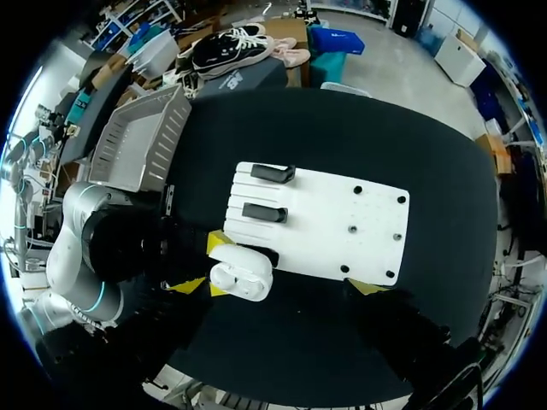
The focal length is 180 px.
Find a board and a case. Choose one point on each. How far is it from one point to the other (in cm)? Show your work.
Board: pixel (342, 205), depth ≈ 26.2 cm
Case: pixel (241, 274), depth ≈ 12.9 cm
Difference in the image plane ≈ 13.9 cm
Depth difference = 26.2 − 12.9 = 13.3 cm
Total distance = √(difference in the image plane² + depth difference²) = √(13.9² + 13.3²) = 19.2 cm
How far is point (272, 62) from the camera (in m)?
0.463
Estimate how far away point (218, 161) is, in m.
0.312
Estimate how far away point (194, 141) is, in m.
0.328
